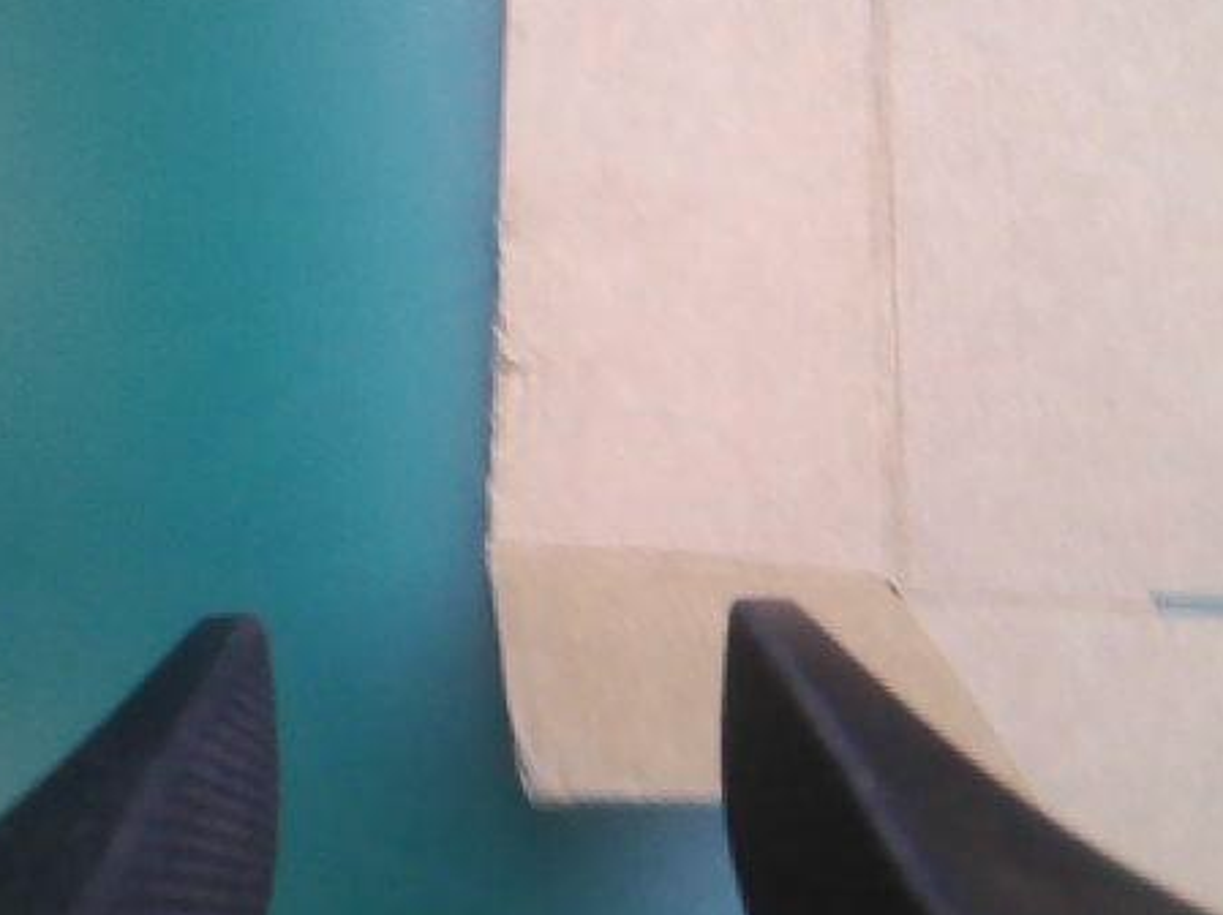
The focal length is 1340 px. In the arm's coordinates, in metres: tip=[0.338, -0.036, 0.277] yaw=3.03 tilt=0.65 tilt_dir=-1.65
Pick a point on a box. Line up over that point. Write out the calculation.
Box: at (930, 172)
Spot straight below the gripper: (510, 727)
Error right in the image ~ 0.110 m
Error up in the image ~ 0.134 m
Image right, in the arm's axes = (cos(yaw), sin(yaw)) = (cos(3.03), sin(3.03)) = (-0.994, 0.111)
Image up, in the arm's axes = (-sin(yaw), cos(yaw)) = (-0.111, -0.994)
Move = error right * image right + error up * image up = 0.110 * (-0.994, 0.111) + 0.134 * (-0.111, -0.994) = (-0.124, -0.121) m
Goal = tip + move = (0.338, -0.036) + (-0.124, -0.121) = (0.214, -0.157) m
Distance to move = sqrt((-0.124)**2 + (-0.121)**2) = 0.173 m
Lined up before moving (within 0.02 m)? 0.173 >= 0.02, so no
